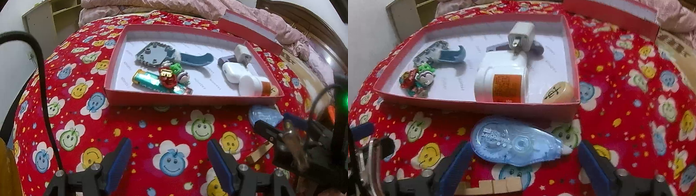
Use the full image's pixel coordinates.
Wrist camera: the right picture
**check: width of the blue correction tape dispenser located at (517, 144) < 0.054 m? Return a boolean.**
true

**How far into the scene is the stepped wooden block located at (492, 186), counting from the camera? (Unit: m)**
0.100 m

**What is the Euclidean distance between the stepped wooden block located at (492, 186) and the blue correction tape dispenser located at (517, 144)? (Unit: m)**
0.039 m

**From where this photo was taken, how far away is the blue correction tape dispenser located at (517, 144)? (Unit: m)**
0.115 m

